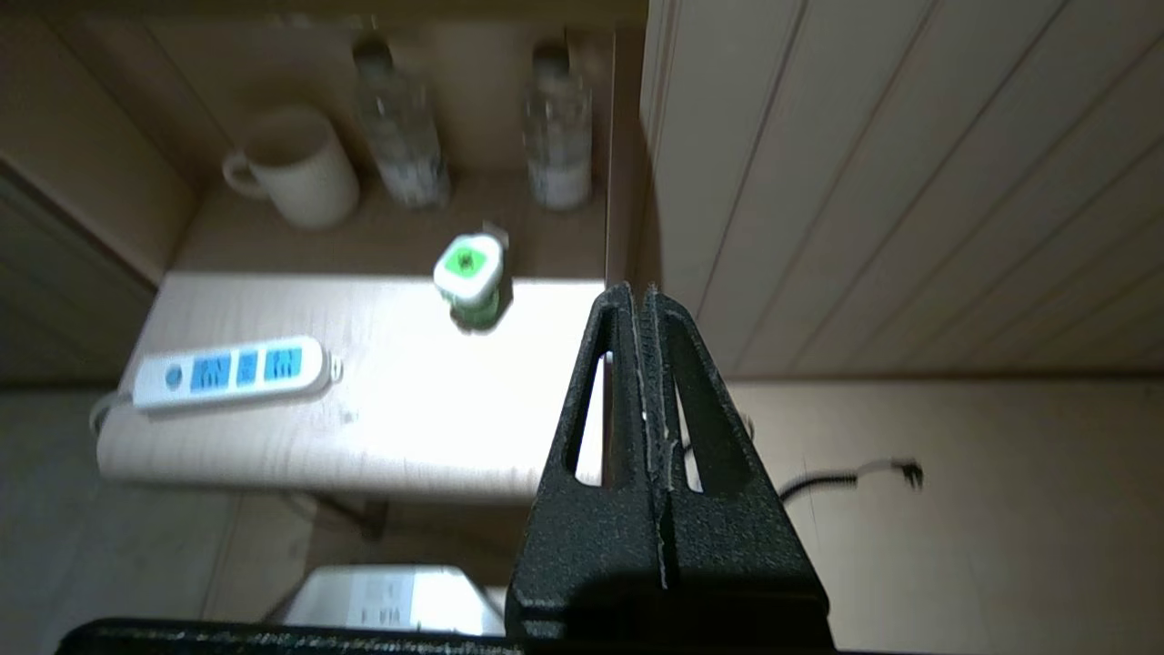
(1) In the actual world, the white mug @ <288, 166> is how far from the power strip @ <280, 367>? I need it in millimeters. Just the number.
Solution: 190
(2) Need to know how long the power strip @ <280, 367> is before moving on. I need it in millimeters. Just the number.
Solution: 185
